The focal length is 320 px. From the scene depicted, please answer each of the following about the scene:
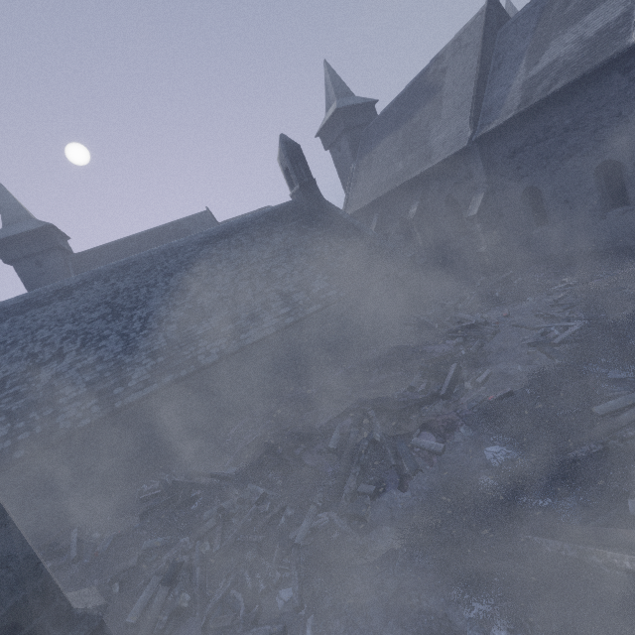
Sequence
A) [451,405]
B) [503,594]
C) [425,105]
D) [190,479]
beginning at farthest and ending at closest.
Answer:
1. [425,105]
2. [190,479]
3. [451,405]
4. [503,594]

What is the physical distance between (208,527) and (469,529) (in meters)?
5.46

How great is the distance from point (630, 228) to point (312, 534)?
614 inches

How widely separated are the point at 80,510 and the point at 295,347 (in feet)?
31.5

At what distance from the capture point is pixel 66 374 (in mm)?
12711

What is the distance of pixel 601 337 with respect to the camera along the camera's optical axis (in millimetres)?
8383

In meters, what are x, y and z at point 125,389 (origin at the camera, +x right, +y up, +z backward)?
(-7.41, -2.78, -12.26)

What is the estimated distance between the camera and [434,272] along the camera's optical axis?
20.1m

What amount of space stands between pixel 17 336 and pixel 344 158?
26061 millimetres

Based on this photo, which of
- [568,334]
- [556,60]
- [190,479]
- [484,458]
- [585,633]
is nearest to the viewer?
[585,633]

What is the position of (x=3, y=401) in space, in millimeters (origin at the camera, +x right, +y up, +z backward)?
(-11915, -3181, -12047)

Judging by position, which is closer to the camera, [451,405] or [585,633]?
[585,633]

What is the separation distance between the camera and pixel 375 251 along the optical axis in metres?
17.5

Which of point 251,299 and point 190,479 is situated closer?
point 190,479

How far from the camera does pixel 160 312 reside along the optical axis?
1482 cm

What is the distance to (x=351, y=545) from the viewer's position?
18.6 feet

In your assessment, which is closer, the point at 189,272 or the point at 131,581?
the point at 131,581

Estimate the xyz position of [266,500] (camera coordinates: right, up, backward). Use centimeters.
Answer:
(-122, -439, -761)

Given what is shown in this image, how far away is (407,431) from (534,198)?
43.7ft

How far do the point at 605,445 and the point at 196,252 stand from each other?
710 inches

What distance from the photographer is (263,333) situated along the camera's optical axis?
13891 mm

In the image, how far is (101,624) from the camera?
3701 mm

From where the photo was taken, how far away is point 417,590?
4711 millimetres
